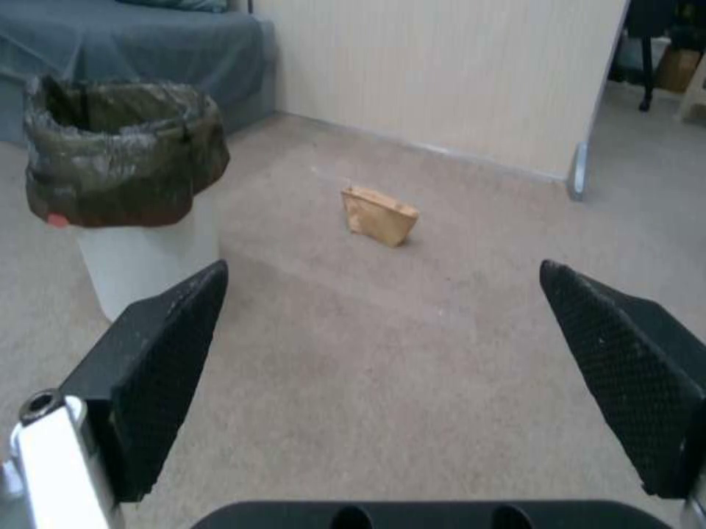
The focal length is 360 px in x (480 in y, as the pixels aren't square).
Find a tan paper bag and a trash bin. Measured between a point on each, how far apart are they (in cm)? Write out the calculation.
Tan paper bag: pixel (378, 216), depth ≈ 87.0 cm
Trash bin: pixel (123, 175), depth ≈ 46.6 cm
Difference in the image plane ≈ 36.0 cm
Depth difference = 87.0 - 46.6 = 40.4 cm
Distance = sqrt(difference in the image plane^2 + depth difference^2) = sqrt(36.0^2 + 40.4^2) = 54.1 cm
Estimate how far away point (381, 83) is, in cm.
143.9
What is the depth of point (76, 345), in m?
0.57
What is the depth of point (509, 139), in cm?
132.9
